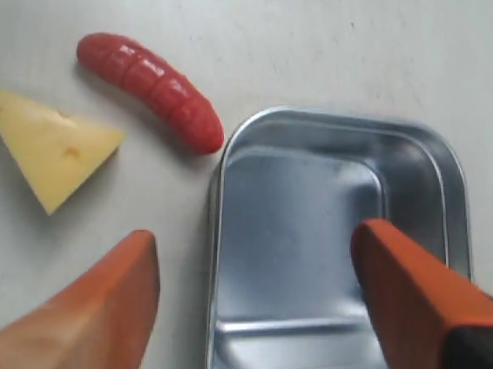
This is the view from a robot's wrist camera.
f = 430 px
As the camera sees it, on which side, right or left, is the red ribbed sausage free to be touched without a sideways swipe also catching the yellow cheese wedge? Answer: Right
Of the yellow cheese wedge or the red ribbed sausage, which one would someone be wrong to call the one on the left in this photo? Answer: The red ribbed sausage
